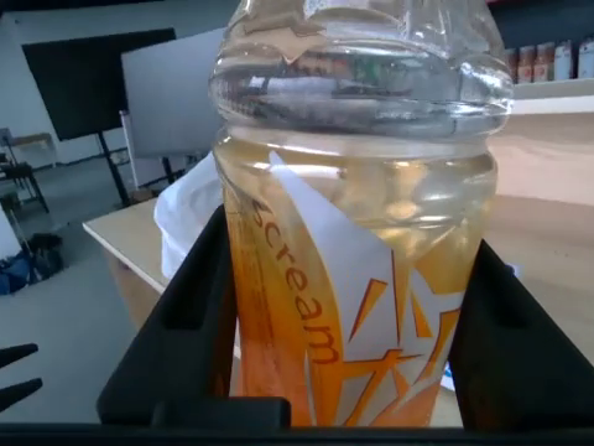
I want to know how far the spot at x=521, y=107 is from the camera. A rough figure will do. Close to 526 millimeters.
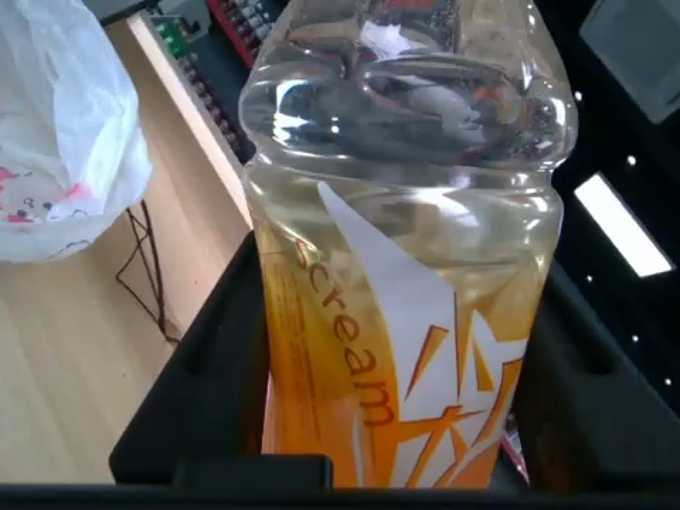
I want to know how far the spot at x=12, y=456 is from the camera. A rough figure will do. Close to 282 millimeters.
